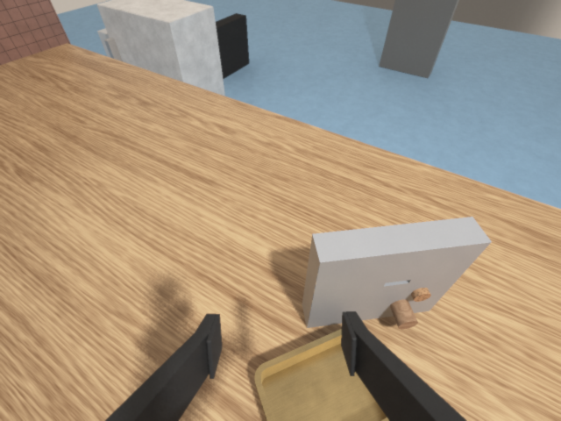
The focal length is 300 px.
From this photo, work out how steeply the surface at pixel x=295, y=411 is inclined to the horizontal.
Approximately 0°.
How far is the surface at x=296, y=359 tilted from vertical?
Approximately 2°.
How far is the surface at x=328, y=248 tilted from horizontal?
Approximately 0°.
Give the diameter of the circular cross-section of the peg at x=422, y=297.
Approximately 2.3cm.
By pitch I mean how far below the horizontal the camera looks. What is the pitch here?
Approximately 48°.
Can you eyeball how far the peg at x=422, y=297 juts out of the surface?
Approximately 0.9cm.
